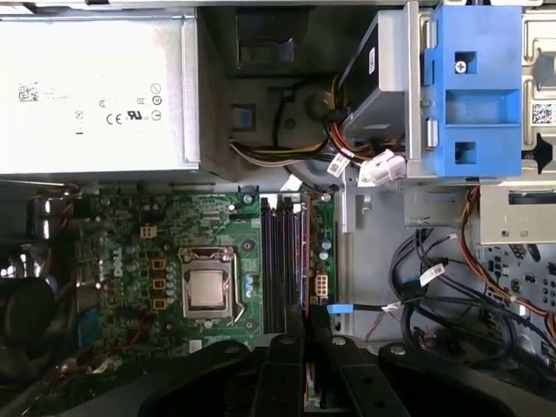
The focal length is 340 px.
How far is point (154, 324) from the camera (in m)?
0.322
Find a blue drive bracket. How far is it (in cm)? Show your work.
Pixel: (473, 87)
Edge pixels: (429, 91), (521, 91)
Apparent span = 521 − 429 = 92 px
Real span ≈ 4.2 cm
Depth = focal length × real span / apparent span = 340 × 4.2 / 92 = 15.5 cm
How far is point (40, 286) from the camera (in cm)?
23.0
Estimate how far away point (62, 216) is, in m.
0.283
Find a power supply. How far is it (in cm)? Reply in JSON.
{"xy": [96, 87], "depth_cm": 17.3}
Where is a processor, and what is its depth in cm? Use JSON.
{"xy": [207, 289], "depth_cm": 31.6}
